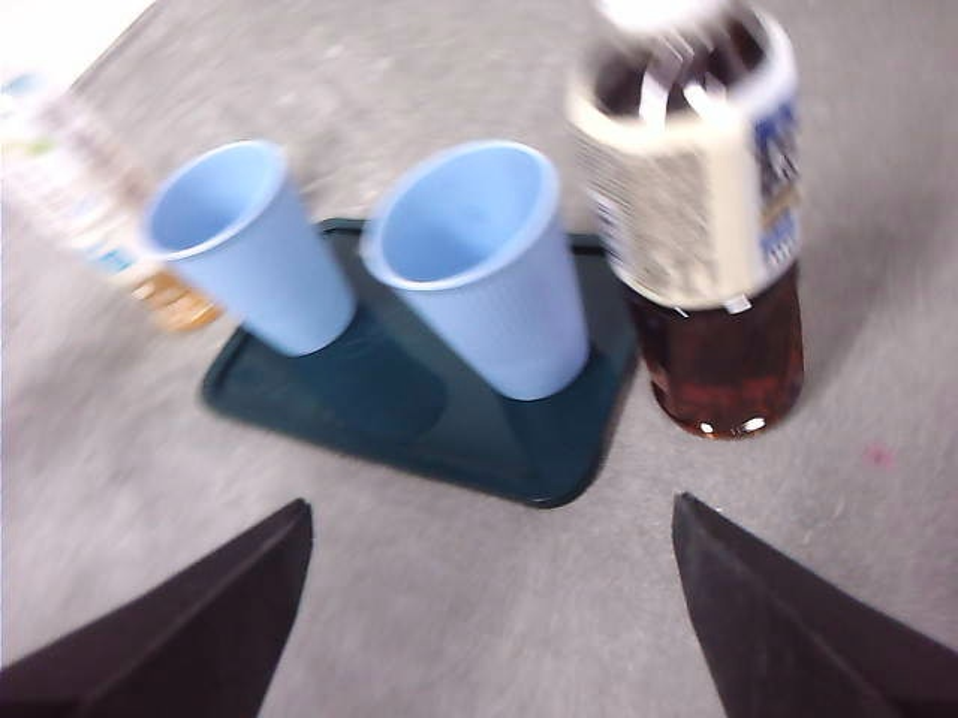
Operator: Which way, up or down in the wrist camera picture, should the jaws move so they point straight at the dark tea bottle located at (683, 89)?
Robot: Up.
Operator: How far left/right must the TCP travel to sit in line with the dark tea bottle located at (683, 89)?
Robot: 48 mm right.
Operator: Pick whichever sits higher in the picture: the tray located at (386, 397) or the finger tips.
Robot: The tray located at (386, 397).
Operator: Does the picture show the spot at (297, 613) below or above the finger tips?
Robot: Below.
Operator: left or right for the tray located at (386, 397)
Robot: Left.
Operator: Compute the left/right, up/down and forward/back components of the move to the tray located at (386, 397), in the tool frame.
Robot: 58 mm left, then 85 mm down, then 238 mm forward.
